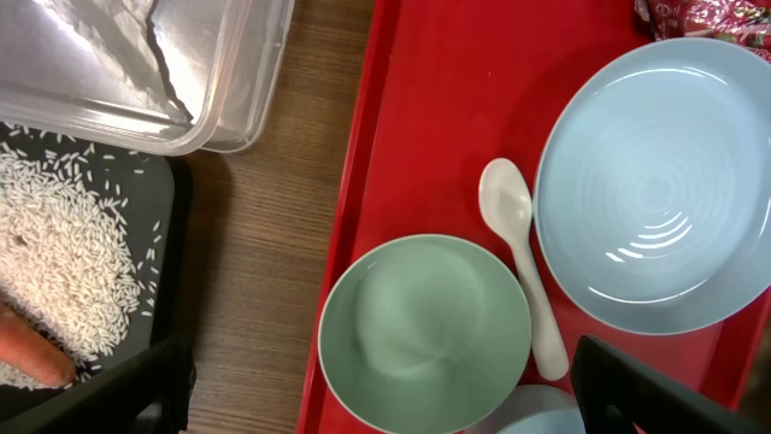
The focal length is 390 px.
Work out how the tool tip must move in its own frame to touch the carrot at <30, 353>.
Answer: 21.1 cm left; 10.2 cm down; 10.0 cm forward
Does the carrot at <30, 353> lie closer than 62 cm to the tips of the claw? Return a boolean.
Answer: true
